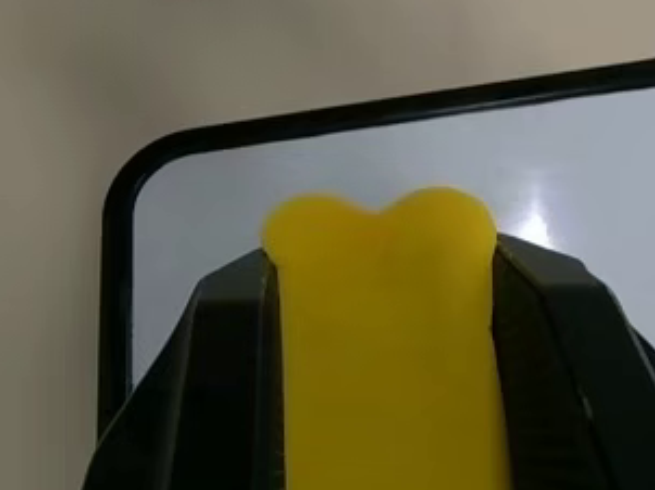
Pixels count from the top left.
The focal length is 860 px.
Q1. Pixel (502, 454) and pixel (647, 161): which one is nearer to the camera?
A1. Pixel (502, 454)

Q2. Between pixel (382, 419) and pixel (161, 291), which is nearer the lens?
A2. Pixel (382, 419)

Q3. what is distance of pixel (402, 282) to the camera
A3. 94 mm

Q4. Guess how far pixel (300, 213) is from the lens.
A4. 101 mm

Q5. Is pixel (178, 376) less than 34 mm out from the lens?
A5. No

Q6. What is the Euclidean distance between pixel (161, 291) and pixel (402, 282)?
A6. 34 mm

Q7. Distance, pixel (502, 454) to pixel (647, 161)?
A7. 52 mm

